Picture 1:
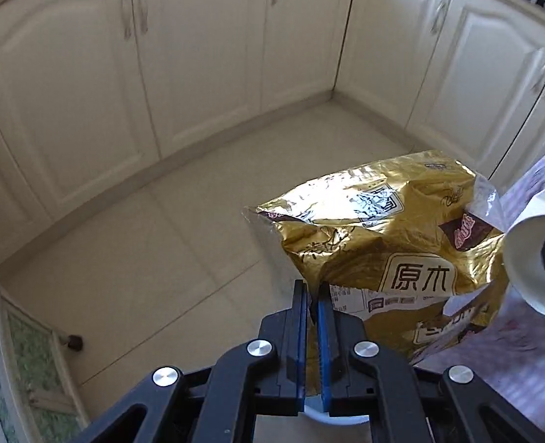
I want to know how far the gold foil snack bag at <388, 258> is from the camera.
~12.1 cm
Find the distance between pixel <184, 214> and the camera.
~94.2 cm
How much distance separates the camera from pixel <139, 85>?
~73.3 cm
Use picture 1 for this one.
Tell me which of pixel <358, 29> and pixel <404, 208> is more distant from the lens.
pixel <358, 29>
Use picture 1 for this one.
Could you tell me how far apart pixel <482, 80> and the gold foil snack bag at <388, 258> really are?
~103.1 cm
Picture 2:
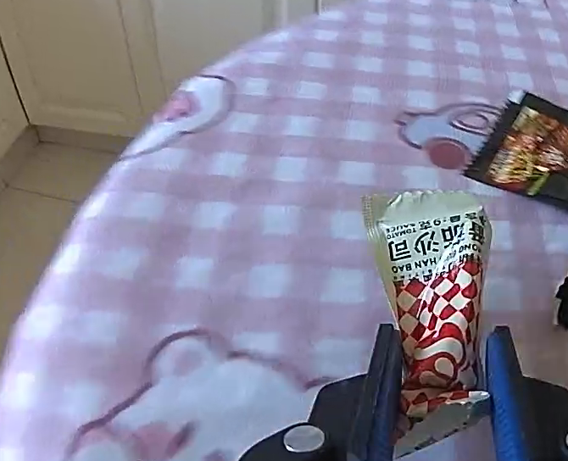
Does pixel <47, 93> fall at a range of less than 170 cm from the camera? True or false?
true
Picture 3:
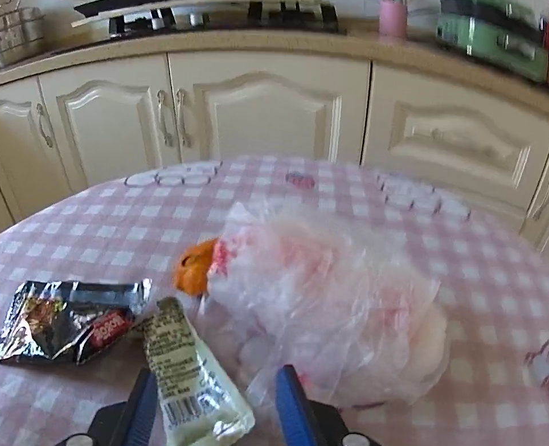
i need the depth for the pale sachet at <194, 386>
~12.4 cm
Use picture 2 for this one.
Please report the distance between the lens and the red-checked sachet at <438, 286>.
~12.4 cm
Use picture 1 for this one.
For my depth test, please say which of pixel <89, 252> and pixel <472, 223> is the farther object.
pixel <89, 252>
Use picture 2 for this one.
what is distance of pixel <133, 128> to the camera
~119.2 cm
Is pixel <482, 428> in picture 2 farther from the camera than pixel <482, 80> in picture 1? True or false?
false
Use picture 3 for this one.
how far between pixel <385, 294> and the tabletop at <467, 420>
~7.3 cm
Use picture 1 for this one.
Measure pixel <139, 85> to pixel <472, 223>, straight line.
~85.9 cm
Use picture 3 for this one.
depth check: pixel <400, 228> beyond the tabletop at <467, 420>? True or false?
true
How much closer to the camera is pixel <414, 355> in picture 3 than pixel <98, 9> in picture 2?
83.5 cm
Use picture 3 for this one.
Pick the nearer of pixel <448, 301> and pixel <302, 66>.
pixel <448, 301>
